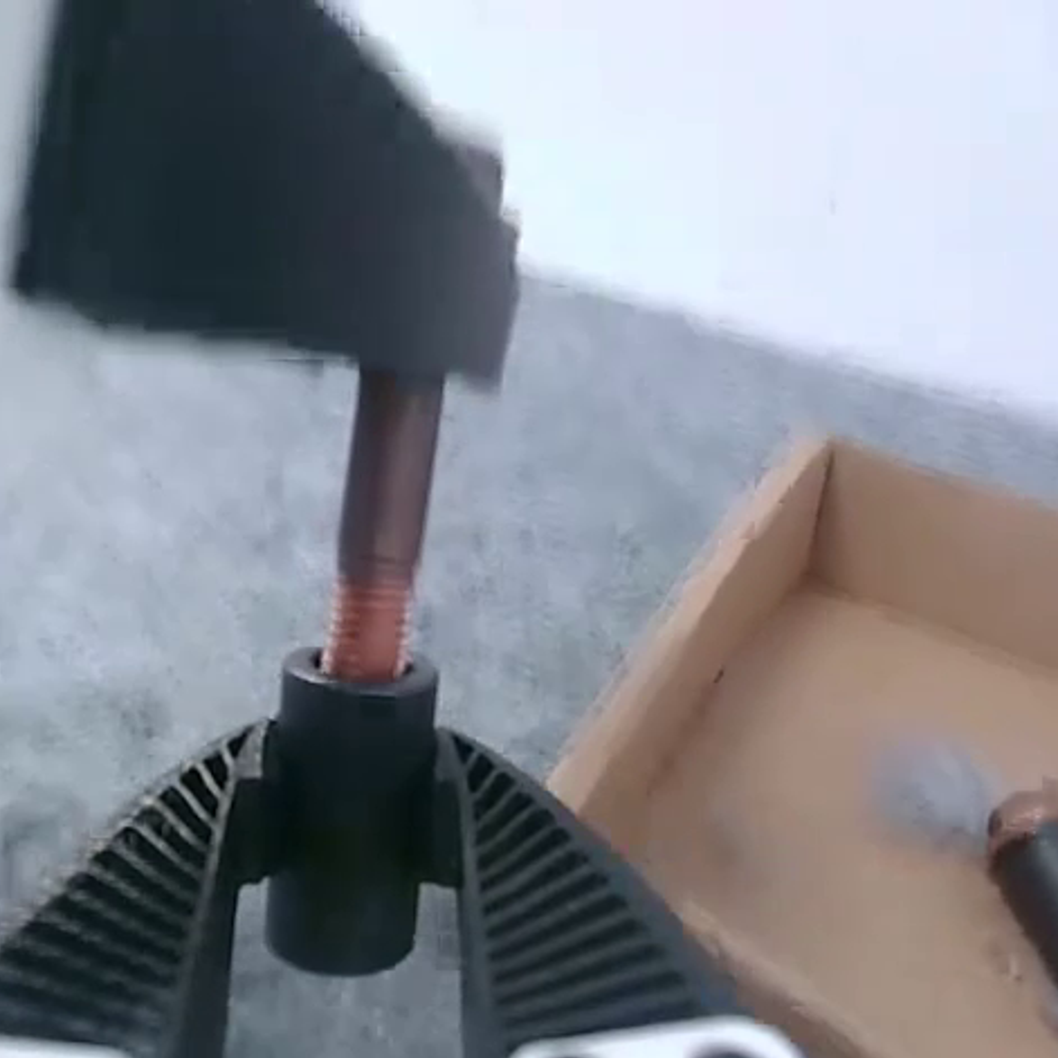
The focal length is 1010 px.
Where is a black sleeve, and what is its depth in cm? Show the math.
Pixel: (347, 791)
Opposite edges: (338, 976), (360, 683)
Span in pixels = sqrt((360 - 338)^2 + (976 - 683)^2) = 294 px
Real span: about 3.4 cm
Distance from the camera = focal length * real span / span in pixels = 1010 * 3.4 / 294 = 11.7 cm
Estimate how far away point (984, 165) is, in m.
0.331
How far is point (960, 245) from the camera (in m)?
0.345
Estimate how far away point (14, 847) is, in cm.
18.3
